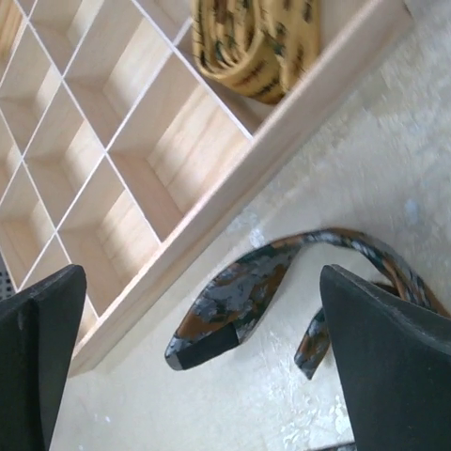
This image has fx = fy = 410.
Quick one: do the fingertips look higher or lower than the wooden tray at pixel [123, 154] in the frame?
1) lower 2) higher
1
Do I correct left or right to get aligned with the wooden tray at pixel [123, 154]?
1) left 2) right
1
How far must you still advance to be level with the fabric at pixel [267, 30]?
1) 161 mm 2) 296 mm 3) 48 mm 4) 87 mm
1
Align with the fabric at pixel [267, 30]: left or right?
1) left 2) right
2
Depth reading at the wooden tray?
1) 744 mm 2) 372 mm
2
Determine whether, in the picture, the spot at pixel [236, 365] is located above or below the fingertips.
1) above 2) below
2
